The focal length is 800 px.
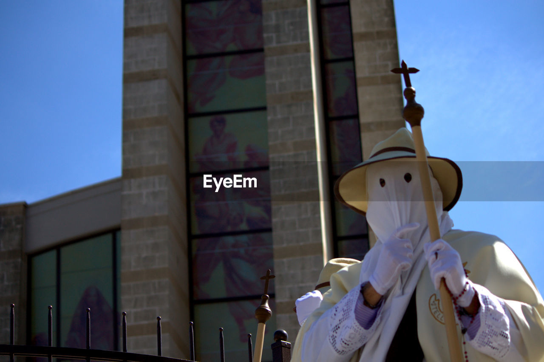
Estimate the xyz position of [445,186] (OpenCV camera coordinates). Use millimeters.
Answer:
(877, 27, 4066)

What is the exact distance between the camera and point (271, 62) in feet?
47.3

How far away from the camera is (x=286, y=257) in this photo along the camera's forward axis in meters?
13.2

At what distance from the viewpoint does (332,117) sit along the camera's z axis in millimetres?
15445

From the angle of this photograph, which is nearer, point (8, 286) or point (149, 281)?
point (149, 281)

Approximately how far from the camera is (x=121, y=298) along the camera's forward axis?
1324 centimetres

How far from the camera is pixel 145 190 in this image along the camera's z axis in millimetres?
13742

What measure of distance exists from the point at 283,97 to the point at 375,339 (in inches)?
427

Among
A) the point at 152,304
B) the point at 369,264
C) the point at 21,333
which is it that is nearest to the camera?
the point at 369,264

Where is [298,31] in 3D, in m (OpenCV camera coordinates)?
(0.49, -2.69, 14.45)

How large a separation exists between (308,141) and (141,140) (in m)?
2.92

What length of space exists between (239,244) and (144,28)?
4280mm

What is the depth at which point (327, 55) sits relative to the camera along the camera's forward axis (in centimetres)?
1580

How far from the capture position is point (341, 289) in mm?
4000

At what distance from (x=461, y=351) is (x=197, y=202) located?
12.1 metres

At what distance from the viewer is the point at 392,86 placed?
14.4m

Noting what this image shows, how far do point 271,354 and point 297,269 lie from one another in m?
1.72

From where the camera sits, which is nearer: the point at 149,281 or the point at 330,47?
the point at 149,281

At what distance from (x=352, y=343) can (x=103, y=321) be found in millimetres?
12164

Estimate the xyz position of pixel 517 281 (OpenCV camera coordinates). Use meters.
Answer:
(1.07, 0.44, 3.50)

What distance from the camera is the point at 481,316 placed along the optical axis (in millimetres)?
3225

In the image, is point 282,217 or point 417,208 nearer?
point 417,208

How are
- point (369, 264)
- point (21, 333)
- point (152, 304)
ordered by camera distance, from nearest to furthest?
point (369, 264) → point (152, 304) → point (21, 333)
